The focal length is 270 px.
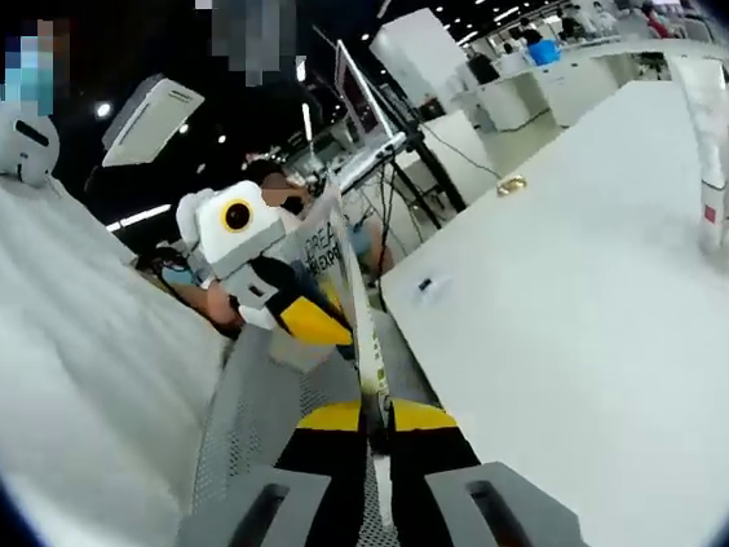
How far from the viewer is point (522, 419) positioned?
6.67 inches

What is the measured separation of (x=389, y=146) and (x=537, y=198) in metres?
0.280

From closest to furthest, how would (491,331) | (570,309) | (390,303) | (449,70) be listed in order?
(570,309) < (491,331) < (390,303) < (449,70)

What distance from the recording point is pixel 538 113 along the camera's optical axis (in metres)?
2.634

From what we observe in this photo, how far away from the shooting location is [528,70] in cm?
189.0

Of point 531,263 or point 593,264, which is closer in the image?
point 593,264

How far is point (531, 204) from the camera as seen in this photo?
37.1 centimetres

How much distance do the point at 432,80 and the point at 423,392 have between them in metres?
4.686

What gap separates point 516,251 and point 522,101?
3.643 metres

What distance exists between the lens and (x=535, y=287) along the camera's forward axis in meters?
0.260

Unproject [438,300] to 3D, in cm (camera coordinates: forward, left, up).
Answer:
(36.2, -10.1, -3.7)

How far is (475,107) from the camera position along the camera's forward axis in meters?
3.370

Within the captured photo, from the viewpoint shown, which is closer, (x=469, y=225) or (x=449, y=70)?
(x=469, y=225)

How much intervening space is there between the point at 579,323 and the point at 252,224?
0.306 metres

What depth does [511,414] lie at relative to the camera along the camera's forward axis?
18.1cm

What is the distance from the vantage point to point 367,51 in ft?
12.660

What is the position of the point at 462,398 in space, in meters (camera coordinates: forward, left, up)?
(0.227, -0.091, -0.118)

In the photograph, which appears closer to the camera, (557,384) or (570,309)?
(557,384)

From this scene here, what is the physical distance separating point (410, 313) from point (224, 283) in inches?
10.09

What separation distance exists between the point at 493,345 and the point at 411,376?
102 millimetres

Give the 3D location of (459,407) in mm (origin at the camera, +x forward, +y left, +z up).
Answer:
(221, -87, -125)

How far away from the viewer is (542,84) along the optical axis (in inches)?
72.75

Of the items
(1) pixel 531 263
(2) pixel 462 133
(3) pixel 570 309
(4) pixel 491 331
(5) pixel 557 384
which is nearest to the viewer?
(5) pixel 557 384
